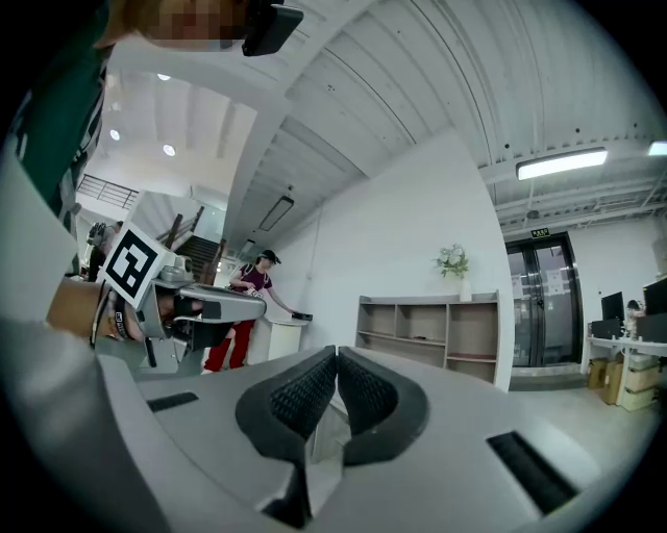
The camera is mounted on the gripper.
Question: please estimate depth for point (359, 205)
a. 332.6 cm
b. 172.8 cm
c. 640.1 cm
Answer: b

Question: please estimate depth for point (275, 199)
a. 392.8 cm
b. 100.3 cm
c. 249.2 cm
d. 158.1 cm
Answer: c

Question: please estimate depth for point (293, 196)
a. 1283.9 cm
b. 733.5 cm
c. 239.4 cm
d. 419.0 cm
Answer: c

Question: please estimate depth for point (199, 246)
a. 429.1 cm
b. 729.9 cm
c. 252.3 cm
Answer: a

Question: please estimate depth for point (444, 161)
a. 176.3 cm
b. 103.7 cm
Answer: b

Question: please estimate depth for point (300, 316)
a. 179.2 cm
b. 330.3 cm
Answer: a

